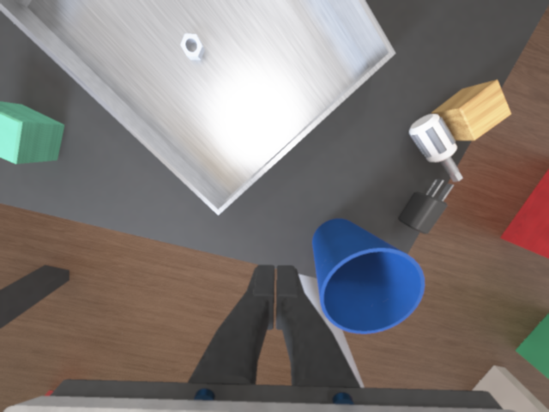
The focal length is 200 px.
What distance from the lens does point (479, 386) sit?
1.750m

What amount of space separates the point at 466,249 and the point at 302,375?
1.824 metres

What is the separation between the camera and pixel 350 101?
203 millimetres

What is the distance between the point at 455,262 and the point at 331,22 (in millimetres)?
1768

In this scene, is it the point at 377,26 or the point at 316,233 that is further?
the point at 316,233

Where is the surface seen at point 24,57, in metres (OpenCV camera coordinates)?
(-0.229, -0.136, 0.184)

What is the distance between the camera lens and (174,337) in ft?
4.967

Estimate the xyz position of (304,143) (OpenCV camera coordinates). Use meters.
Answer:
(0.032, -0.066, 0.214)

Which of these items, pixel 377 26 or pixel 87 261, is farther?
pixel 87 261

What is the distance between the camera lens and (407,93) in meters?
0.201

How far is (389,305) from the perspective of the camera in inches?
7.32

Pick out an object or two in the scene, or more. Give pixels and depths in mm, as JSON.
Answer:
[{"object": "plug", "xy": [425, 208], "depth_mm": 209}, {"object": "block", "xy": [473, 111], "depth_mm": 176}, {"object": "cube", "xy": [27, 135], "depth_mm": 175}, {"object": "nut", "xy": [186, 45], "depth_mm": 177}, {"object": "screwdriver", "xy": [436, 142], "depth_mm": 192}, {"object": "cup", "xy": [364, 279], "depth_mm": 220}]

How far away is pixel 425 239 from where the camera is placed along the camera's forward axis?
4.301ft

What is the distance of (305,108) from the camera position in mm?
201

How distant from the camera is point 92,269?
1314mm

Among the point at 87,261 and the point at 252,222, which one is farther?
the point at 87,261

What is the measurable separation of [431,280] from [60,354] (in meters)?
2.808

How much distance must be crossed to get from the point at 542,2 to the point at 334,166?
0.228 meters
